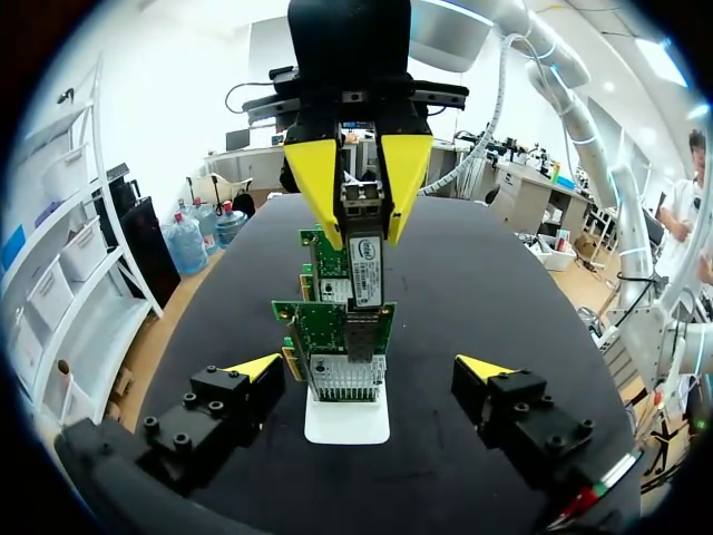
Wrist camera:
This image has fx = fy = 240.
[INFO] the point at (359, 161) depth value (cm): 235
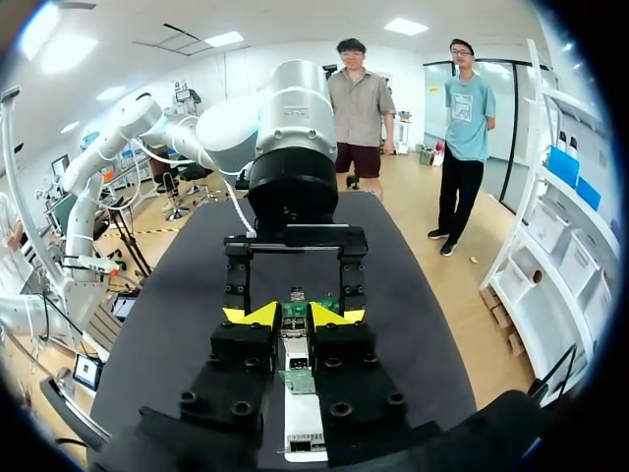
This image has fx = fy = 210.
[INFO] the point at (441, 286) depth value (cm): 118
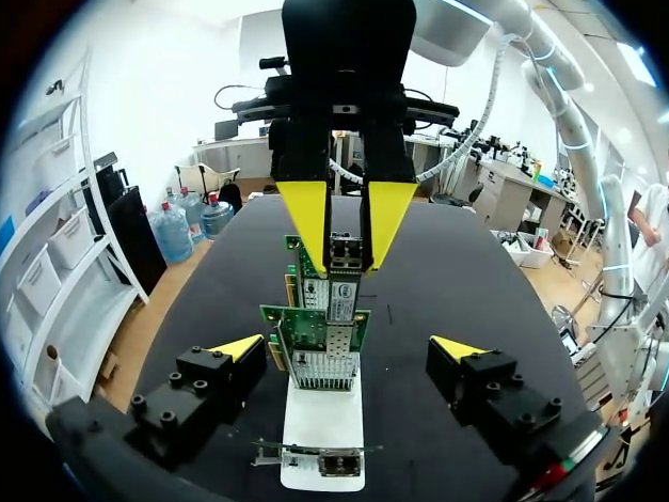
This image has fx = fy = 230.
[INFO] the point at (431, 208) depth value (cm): 60
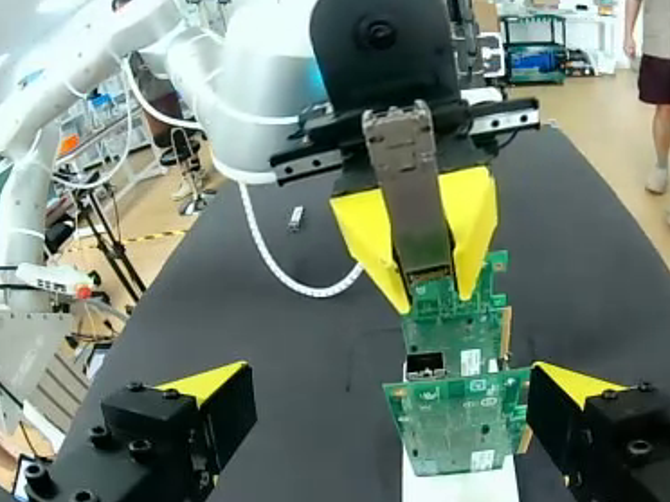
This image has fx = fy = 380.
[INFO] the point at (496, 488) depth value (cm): 21
